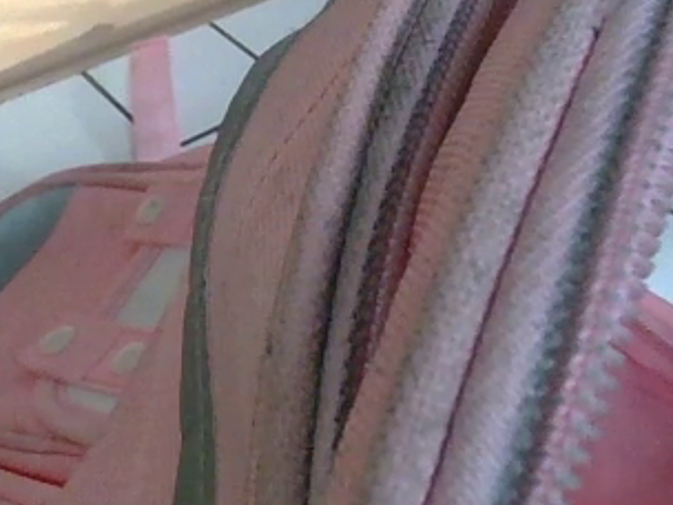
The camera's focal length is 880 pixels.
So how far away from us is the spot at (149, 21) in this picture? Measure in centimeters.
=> 60.0 centimeters
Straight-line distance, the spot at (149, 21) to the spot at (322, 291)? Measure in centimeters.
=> 56.6 centimeters
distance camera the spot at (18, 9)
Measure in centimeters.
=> 53.4 centimeters
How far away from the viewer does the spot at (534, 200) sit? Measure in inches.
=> 2.4 inches
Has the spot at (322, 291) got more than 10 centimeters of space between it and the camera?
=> nope
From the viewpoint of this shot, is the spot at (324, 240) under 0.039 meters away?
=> nope
